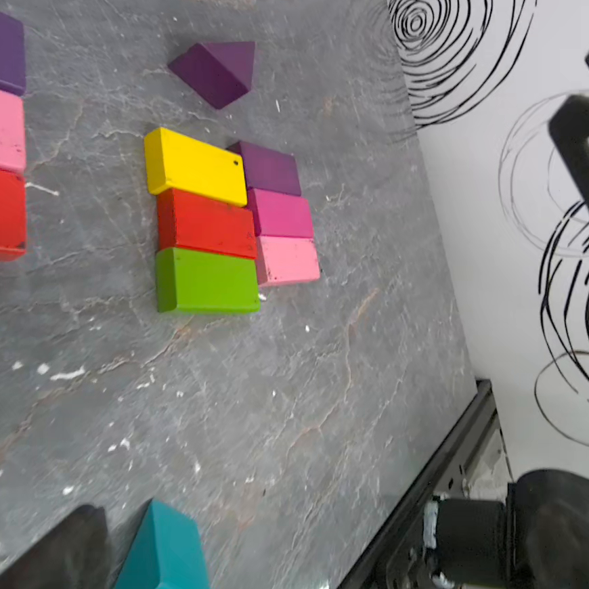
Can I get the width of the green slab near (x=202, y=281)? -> 3.0 centimeters
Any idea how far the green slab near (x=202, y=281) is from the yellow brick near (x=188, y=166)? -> 6.0 centimeters
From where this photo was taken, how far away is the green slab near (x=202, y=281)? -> 23.6 centimeters
